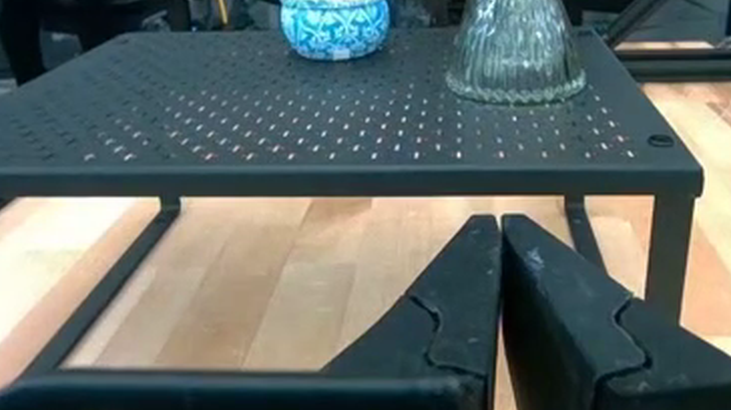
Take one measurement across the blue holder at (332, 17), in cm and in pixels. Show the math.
Actual size ≈ 6.4 cm
Edges: (280, 19), (388, 19)
Size in pixels = 388 - 280 = 108 px
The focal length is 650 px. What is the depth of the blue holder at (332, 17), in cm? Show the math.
Depth = focal length × actual size / size in pixels = 650 × 6.4 / 108 = 38.5 cm
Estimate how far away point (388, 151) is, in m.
0.261
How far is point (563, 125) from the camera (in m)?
0.281
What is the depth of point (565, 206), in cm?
49.9
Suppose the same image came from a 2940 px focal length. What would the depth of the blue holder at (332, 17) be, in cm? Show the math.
Depth = focal length × actual size / size in pixels = 2940 × 6.4 / 108 = 174.2 cm
